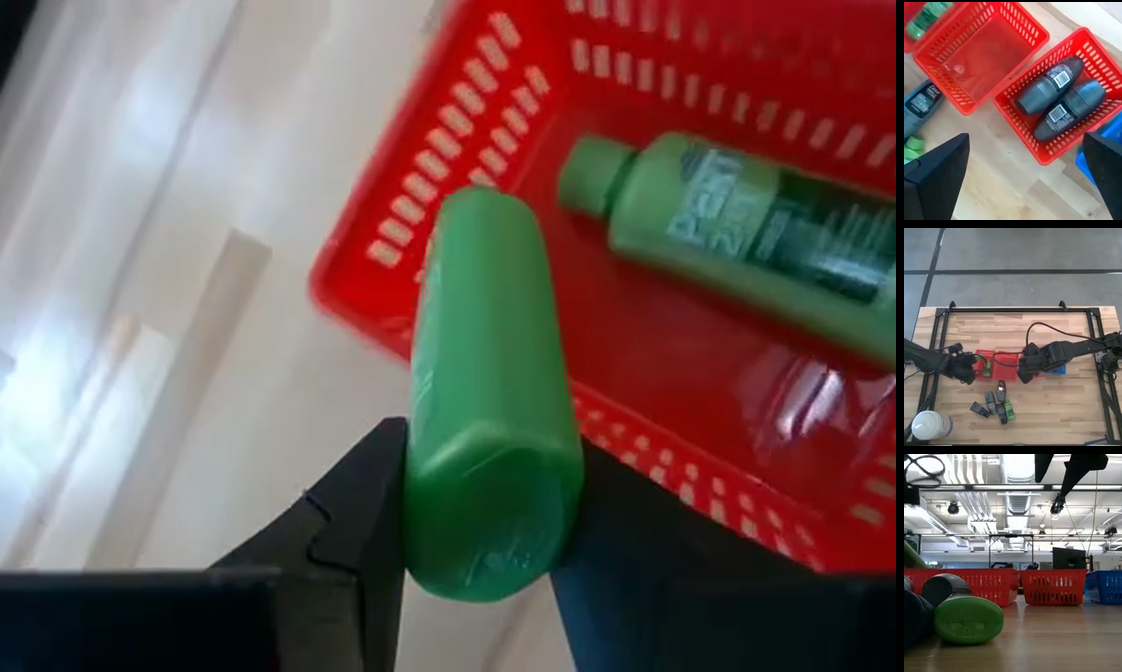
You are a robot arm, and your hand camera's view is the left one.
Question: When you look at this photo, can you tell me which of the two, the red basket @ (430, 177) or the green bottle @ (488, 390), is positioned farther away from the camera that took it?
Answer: The red basket

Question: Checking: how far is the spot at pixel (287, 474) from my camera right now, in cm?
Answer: 24.8 cm

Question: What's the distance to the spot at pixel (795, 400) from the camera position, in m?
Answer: 0.188 m

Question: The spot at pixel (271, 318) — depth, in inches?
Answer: 10.3 in

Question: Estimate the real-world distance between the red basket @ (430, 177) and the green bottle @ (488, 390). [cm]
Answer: 12.4 cm

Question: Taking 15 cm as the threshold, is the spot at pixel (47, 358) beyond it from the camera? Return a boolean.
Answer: True

